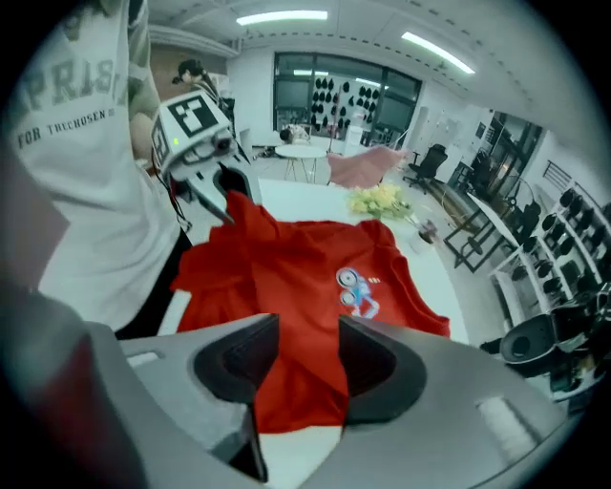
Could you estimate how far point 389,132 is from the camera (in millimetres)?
2912

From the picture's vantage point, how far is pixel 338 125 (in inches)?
120.81

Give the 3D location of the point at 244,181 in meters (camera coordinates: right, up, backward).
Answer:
(-0.089, 0.094, -0.196)

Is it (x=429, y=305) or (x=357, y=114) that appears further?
(x=357, y=114)

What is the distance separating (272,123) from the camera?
9.879ft

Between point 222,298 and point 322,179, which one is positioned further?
point 322,179

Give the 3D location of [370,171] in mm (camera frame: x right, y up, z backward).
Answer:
(656, 731, -1273)

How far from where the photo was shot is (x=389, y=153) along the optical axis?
106.9 cm

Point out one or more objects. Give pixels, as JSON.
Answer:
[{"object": "flat red cloth", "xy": [305, 268]}]

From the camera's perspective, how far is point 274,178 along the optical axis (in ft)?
7.330

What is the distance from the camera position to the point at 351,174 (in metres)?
1.381

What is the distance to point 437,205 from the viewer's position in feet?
7.627

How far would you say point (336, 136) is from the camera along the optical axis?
10.743ft

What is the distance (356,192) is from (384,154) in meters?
1.110

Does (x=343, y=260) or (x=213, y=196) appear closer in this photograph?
(x=213, y=196)

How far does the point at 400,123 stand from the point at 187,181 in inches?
187.72

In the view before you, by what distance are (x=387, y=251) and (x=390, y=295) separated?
0.286 ft

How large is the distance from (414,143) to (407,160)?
0.460 m
